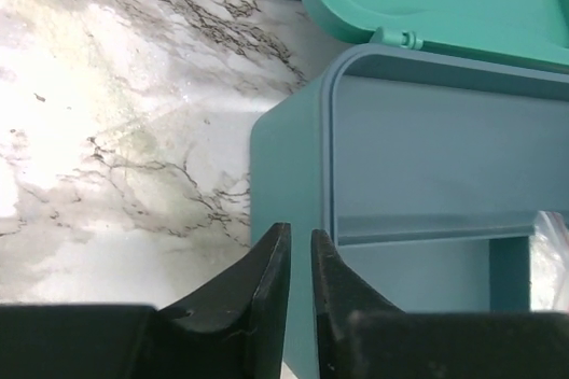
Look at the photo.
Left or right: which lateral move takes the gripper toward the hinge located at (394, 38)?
right
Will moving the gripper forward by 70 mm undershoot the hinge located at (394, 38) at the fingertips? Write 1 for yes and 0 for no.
1
